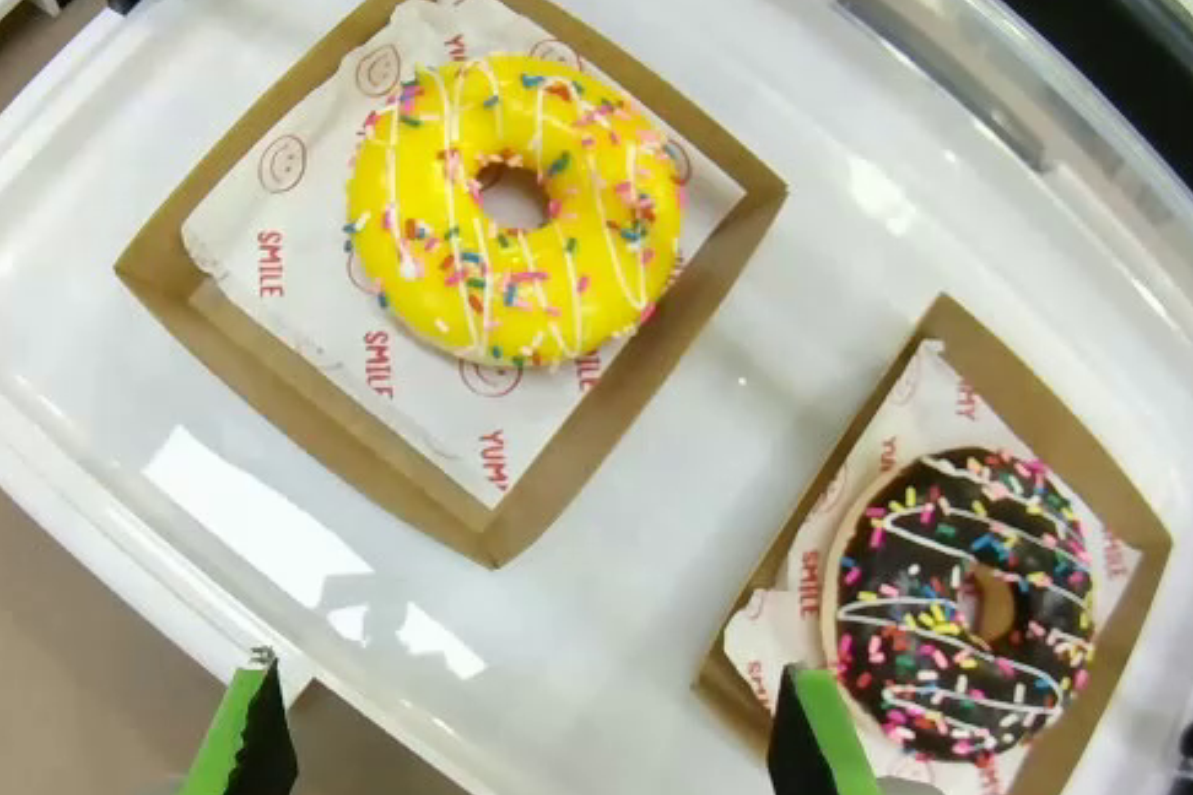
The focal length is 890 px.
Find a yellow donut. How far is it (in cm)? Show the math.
Location: (492, 293)
Endpoints: (349, 185), (676, 236)
Size in the image = √((676 − 349)² + (236 − 185)²) = 331 px
Actual size ≈ 9.0 cm
Depth = focal length × actual size / size in the image = 890 × 9.0 / 331 = 24.2 cm
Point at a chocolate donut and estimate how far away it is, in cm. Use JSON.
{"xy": [965, 511], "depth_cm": 22.7}
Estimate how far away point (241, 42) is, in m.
0.252
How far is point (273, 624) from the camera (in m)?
0.232
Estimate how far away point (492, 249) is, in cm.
22.6
